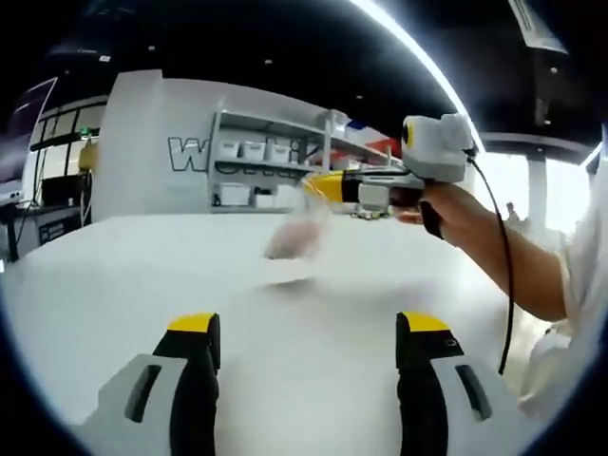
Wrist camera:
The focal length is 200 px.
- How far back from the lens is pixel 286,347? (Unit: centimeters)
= 13.8
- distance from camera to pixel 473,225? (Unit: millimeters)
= 164
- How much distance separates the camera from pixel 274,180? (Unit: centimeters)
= 306.6
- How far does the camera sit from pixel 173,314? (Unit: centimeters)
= 15.0
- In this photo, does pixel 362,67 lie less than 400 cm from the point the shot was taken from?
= yes
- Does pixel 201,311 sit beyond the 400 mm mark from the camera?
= no
